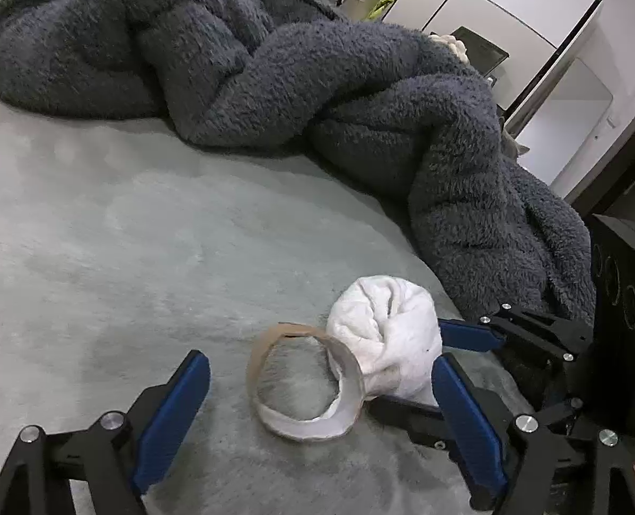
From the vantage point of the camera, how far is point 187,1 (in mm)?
162

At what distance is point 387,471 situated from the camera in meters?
0.13

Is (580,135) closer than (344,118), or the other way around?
(344,118)

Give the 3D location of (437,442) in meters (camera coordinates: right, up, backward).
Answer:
(0.054, -0.083, -0.122)

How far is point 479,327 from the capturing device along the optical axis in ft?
0.60

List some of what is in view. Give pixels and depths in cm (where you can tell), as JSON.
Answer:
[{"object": "cardboard ring", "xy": [306, 383]}, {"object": "bed", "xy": [109, 245], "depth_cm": 14.3}]

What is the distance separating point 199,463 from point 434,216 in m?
0.25

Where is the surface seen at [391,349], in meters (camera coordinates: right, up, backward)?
(0.034, -0.042, -0.143)

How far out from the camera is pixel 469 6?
144.4 centimetres

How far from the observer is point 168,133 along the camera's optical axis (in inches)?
9.05

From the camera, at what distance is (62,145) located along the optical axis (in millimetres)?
164

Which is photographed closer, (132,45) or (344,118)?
(132,45)

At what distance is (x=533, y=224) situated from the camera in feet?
0.96

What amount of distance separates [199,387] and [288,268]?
103 mm

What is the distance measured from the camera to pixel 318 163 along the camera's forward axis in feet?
1.02

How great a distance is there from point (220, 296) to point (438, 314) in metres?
0.17

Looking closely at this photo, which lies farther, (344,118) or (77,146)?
(344,118)
